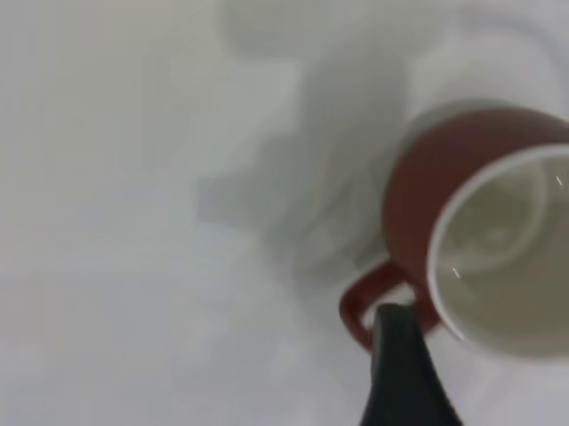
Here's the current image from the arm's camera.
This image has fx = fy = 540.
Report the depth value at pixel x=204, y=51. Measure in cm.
25 centimetres.
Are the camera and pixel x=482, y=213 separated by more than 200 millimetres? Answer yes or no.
Yes.
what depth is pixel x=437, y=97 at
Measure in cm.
25 centimetres.
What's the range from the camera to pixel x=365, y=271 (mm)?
278 millimetres.
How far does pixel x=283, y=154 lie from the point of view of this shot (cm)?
26 centimetres.
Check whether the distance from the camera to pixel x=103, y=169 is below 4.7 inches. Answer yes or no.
No.
